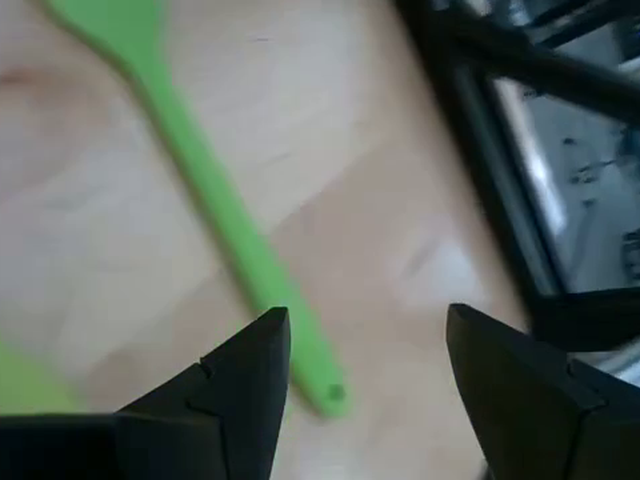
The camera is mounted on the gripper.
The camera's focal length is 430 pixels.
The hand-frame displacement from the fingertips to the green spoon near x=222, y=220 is 44 millimetres to the left, 14 millimetres up and 40 millimetres forward.
